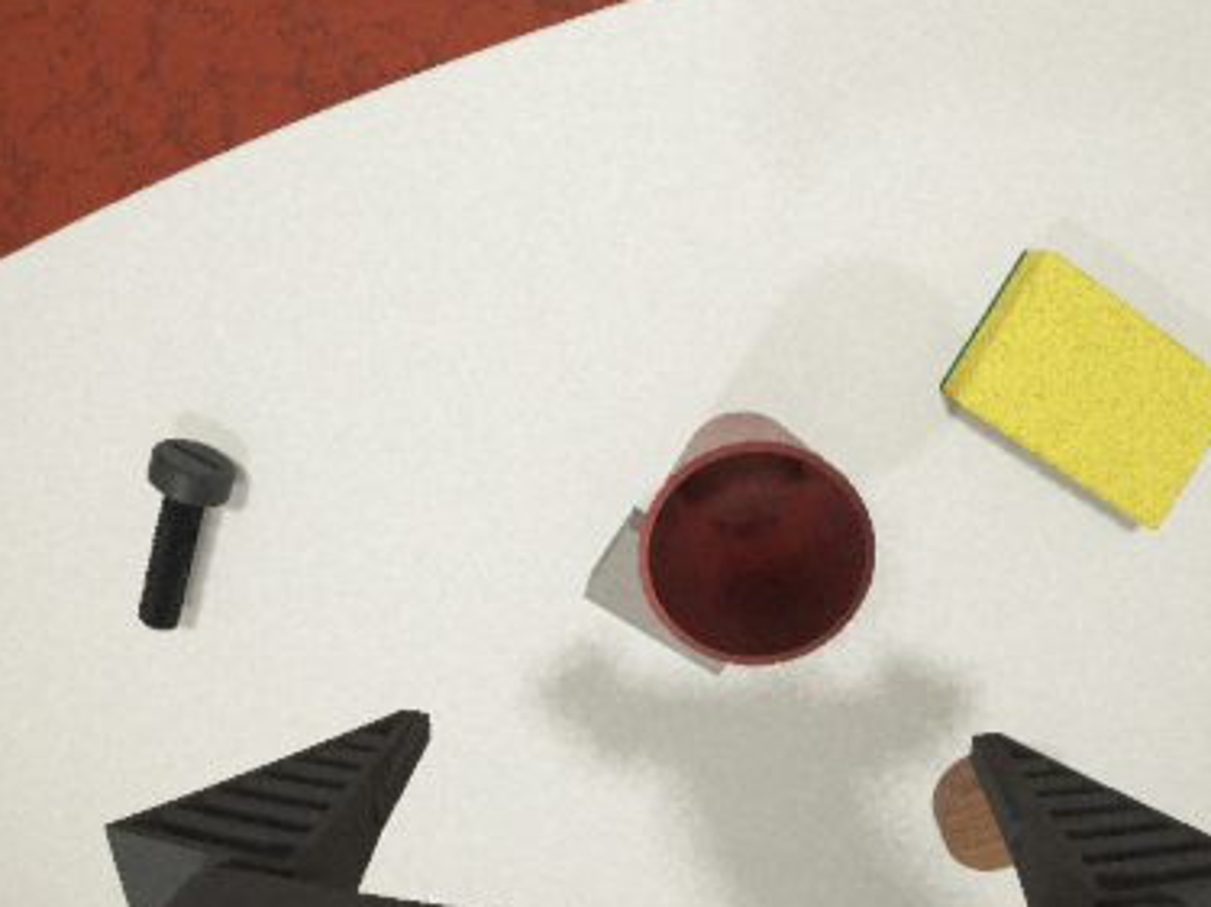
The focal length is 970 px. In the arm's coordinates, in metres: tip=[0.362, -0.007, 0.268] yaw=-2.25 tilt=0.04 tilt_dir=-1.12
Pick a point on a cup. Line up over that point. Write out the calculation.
Cup: at (754, 543)
Spot straight below the gripper: (700, 469)
Error right in the image ≈ 0.022 m
Error up in the image ≈ -0.024 m
Image right, in the arm's axes = (cos(yaw), sin(yaw)) = (cos(-2.25), sin(-2.25)) = (-0.628, -0.778)
Image up, in the arm's axes = (-sin(yaw), cos(yaw)) = (0.778, -0.628)
Move = error right × image right + error up × image up = 0.022 × (-0.628, -0.778) + (-0.024) × (0.778, -0.628) = (-0.032, -0.002) m
New position = tip + move = (0.362, -0.007) + (-0.032, -0.002) = (0.330, -0.009) m
Distance to move = √((-0.032)² + (-0.002)²) = 0.032 m
Lined up before the move (within 0.02 m)? 0.032 ≥ 0.02, so no
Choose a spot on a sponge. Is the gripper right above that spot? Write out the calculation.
Sponge: at (1089, 385)
Spot straight below the gripper: (700, 469)
Error right in the image ≈ 0.146 m
Error up in the image ≈ 0.043 m
Image right, in the arm's axes = (cos(yaw), sin(yaw)) = (cos(-2.25), sin(-2.25)) = (-0.628, -0.778)
Image up, in the arm's axes = (-sin(yaw), cos(yaw)) = (0.778, -0.628)
Move = error right × image right + error up × image up = 0.146 × (-0.628, -0.778) + 0.043 × (0.778, -0.628) = (-0.058, -0.141) m
New position = tip + move = (0.362, -0.007) + (-0.058, -0.141) = (0.304, -0.148) m
Distance to move = √((-0.058)² + (-0.141)²) = 0.152 m
Lined up (within 0.02 m)? 0.152 ≥ 0.02, so no
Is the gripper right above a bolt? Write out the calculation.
Bolt: at (185, 492)
Spot straight below the gripper: (700, 469)
Error right in the image ≈ -0.206 m
Error up in the image ≈ -0.014 m
Image right, in the arm's axes = (cos(yaw), sin(yaw)) = (cos(-2.25), sin(-2.25)) = (-0.628, -0.778)
Image up, in the arm's axes = (-sin(yaw), cos(yaw)) = (0.778, -0.628)
Move = error right × image right + error up × image up = -0.206 × (-0.628, -0.778) + (-0.014) × (0.778, -0.628) = (0.118, 0.169) m
New position = tip + move = (0.362, -0.007) + (0.118, 0.169) = (0.480, 0.162) m
Distance to move = √(0.118² + 0.169²) = 0.206 m
Lined up (within 0.02 m)? 0.206 ≥ 0.02, so no
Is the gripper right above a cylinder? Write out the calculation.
Cylinder: at (967, 821)
Spot straight below the gripper: (700, 469)
Error right in the image ≈ 0.120 m
Error up in the image ≈ -0.150 m
Image right, in the arm's axes = (cos(yaw), sin(yaw)) = (cos(-2.25), sin(-2.25)) = (-0.628, -0.778)
Image up, in the arm's axes = (-sin(yaw), cos(yaw)) = (0.778, -0.628)
Move = error right × image right + error up × image up = 0.120 × (-0.628, -0.778) + (-0.150) × (0.778, -0.628) = (-0.192, 0.001) m
New position = tip + move = (0.362, -0.007) + (-0.192, 0.001) = (0.170, -0.006) m
Distance to move = √((-0.192)² + 0.001²) = 0.192 m
Lined up (within 0.02 m)? 0.192 ≥ 0.02, so no
